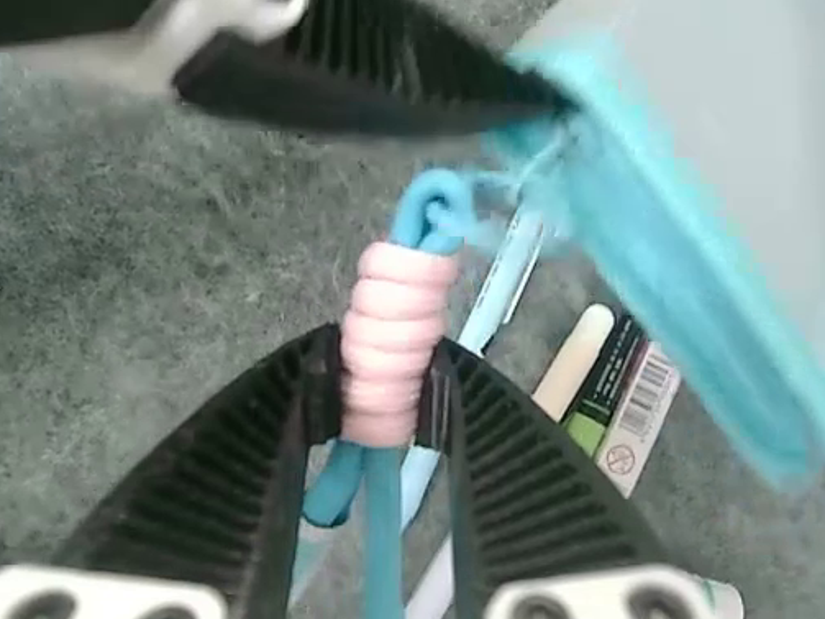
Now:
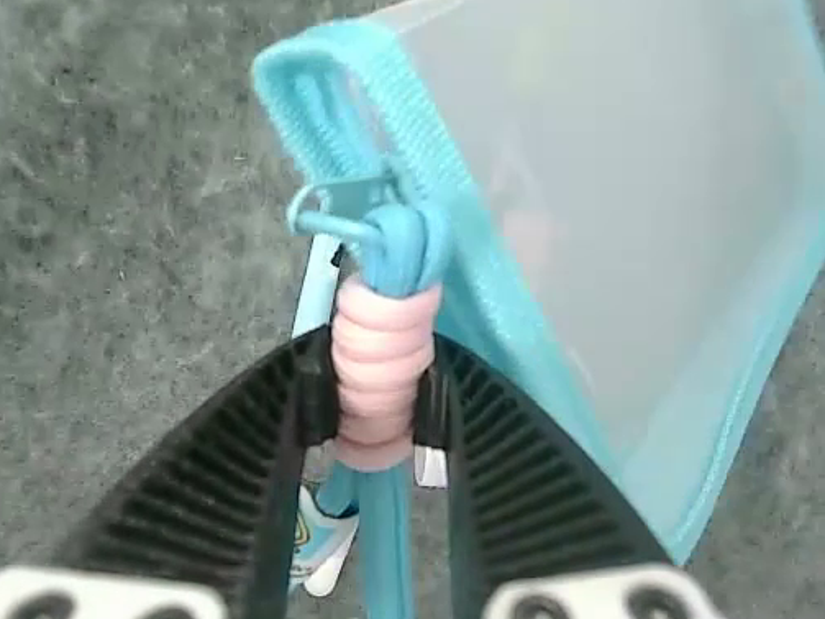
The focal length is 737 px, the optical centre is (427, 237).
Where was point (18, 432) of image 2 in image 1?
[151, 446]
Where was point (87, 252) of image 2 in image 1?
[256, 289]
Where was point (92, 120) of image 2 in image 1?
[291, 171]
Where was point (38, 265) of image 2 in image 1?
[208, 292]
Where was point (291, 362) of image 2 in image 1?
on the gripper
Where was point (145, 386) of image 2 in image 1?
hidden
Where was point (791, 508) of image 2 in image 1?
out of view
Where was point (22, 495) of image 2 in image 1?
hidden
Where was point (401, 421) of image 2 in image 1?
moved
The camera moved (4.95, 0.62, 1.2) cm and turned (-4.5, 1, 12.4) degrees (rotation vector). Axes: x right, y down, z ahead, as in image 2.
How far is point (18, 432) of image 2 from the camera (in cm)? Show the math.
In image 1: (151, 446)
Lens distortion: small
With the camera's turn undone = (151, 446) rotated by (4.5, -1, -12.4) degrees = (187, 441)
Parallax in x = 187 - 18 = 169 px
Pixels from centre = 187 - 427 = -240 px
Depth = (focal length * move right - pixels from centre * move ahead) / parallax = (737 * 4.95 - (-240) * 1.2) / 169 = (3648.15 - (-288)) / 169 = 3936.15 / 169 = 23.3 cm
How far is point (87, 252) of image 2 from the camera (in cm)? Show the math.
In image 1: (256, 289)
Lens distortion: small
With the camera's turn undone = (256, 289) rotated by (4.5, -1, -12.4) degrees = (252, 268)
Parallax in x = 252 - 87 = 165 px
Pixels from centre = 252 - 427 = -175 px
Depth = (focal length * move right - pixels from centre * move ahead) / parallax = (737 * 4.95 - (-175) * 1.2) / 165 = (3648.15 - (-210)) / 165 = 3858.15 / 165 = 23.4 cm
